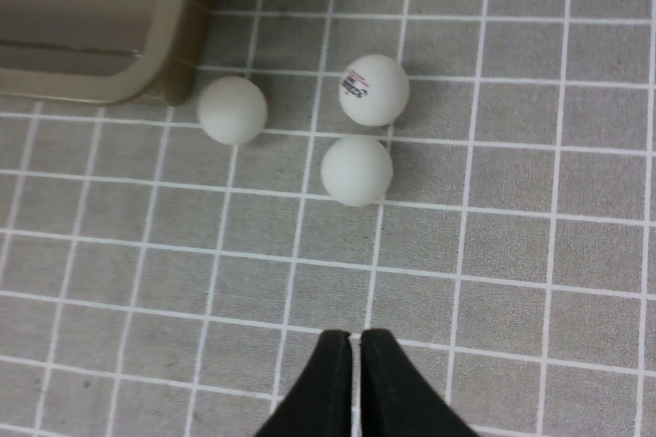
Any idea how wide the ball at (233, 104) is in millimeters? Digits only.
41
